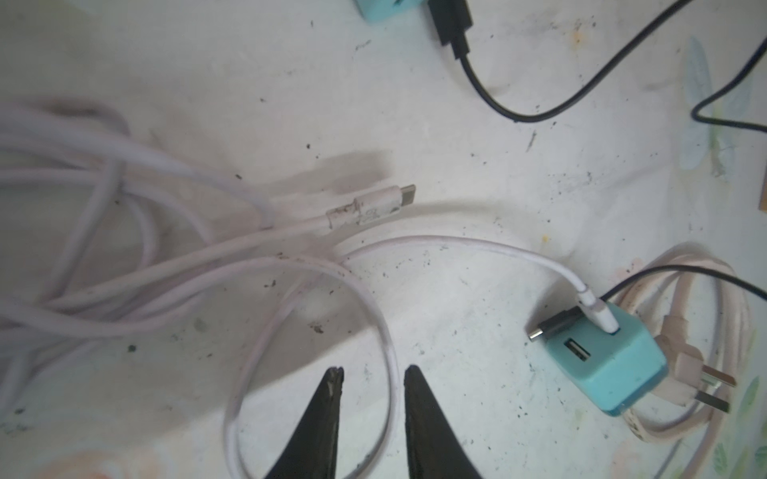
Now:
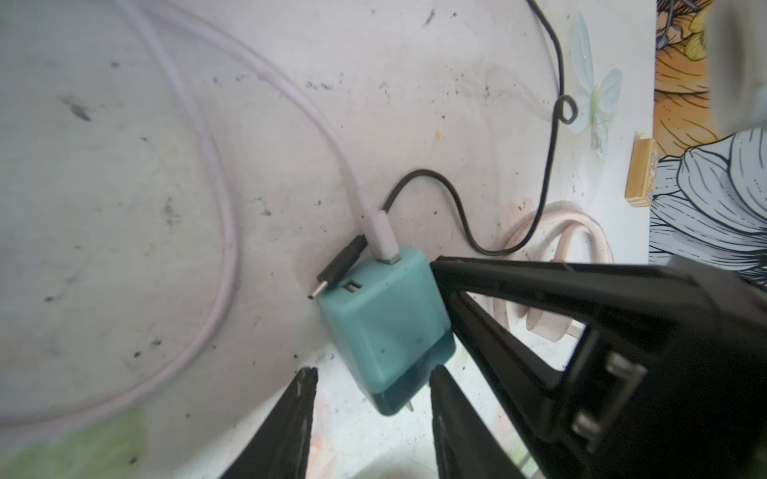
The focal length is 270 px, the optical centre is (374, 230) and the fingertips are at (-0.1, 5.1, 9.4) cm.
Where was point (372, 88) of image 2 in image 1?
[488, 226]
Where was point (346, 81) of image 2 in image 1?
[468, 231]
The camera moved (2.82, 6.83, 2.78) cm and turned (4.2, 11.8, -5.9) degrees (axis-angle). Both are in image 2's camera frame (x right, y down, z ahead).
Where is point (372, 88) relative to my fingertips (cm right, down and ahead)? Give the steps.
In image 1: (488, 226)
Lens distortion: small
Corrected for the turn = (488, 226) rotated by (-4.2, -11.8, 5.9) degrees = (426, 254)
Parallax in y = 254 − 88 = 166 px
Pixels from centre = 254 − 230 = 24 px
Depth = (focal length × move down − pixels from centre × move ahead) / parallax = (270 × 6.83 − 24 × 2.78) / 166 = (1844.1 − 66.72) / 166 = 1777.38 / 166 = 10.7 cm
Right of the camera ≈ -0.1 cm
Down from the camera ≈ -5.3 cm
Offset = (right, down, depth) − fingertips = (-0.1, -5.3, 10.7) − (-0.1, 5.1, 9.4) = (0.0, -10.4, 1.3) cm
Would closing now pinch that exact spot? no
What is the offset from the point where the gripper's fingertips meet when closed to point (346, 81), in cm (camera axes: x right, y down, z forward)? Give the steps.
In image 1: (468, 231)
Lens distortion: small
Corrected for the turn = (468, 231) rotated by (-4.2, -11.8, 5.9) degrees = (408, 257)
Parallax in y = 257 − 81 = 176 px
Pixels from centre = 257 − 230 = 27 px
Depth = (focal length × move down − pixels from centre × move ahead) / parallax = (270 × 6.83 − 27 × 2.78) / 176 = (1844.1 − 75.06) / 176 = 1769.04 / 176 = 10.1 cm
Right of the camera ≈ -1.0 cm
Down from the camera ≈ -5.3 cm
Offset = (right, down, depth) − fingertips = (-1.0, -5.3, 10.1) − (-0.1, 5.1, 9.4) = (-0.9, -10.4, 0.7) cm
Would closing now pinch that exact spot? no
